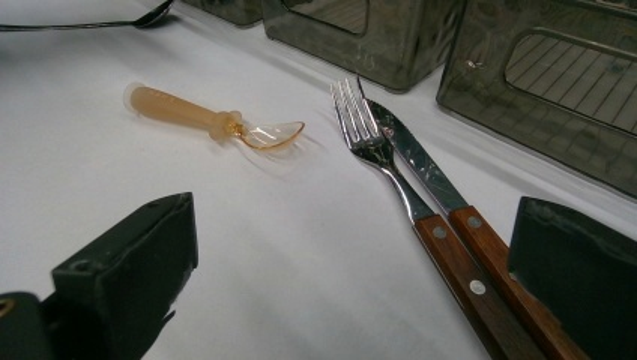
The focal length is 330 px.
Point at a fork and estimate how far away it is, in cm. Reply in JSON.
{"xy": [505, 338], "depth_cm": 11.3}
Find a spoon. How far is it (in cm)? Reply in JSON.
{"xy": [150, 102], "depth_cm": 21.1}
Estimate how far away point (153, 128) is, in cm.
21.3
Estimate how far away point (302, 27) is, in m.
0.252
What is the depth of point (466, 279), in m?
0.128
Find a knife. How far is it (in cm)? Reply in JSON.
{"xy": [481, 239], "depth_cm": 13.9}
